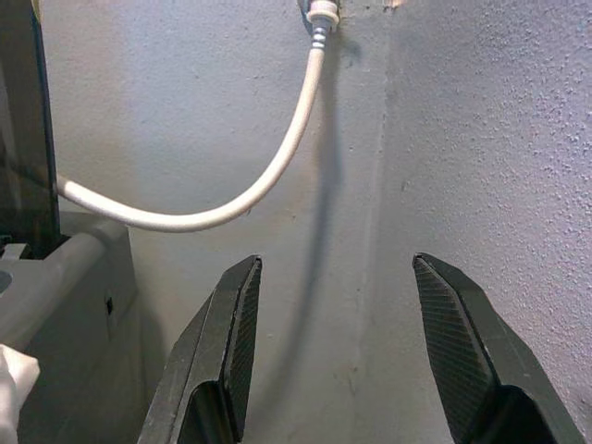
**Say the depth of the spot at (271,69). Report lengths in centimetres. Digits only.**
47.3

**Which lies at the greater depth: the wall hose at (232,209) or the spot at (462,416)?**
wall hose at (232,209)

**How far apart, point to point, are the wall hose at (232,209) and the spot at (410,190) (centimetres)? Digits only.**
18.8

